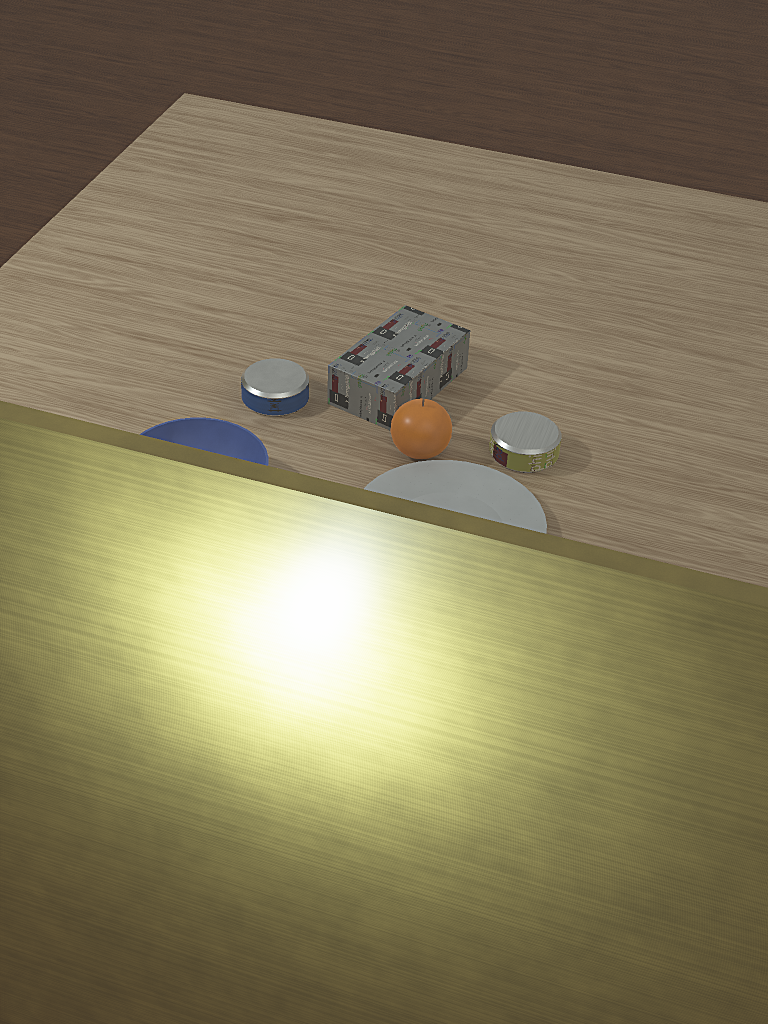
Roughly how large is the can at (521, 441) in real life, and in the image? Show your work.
Actual span ≈ 8.3 cm
Endpoints: (490, 437), (559, 447)
Span in the image = sqrt((559 - 490)^2 + (447 - 437)^2) = 70 px
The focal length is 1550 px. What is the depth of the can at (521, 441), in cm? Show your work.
Depth = focal length * actual span / span in the image = 1550 * 8.3 / 70 = 183.8 cm
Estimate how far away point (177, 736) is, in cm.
136.1
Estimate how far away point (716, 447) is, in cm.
191.6
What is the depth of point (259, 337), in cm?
206.6
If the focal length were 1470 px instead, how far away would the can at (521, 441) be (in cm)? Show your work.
Depth = focal length * actual span / span in the image = 1470 * 8.3 / 70 = 174.3 cm
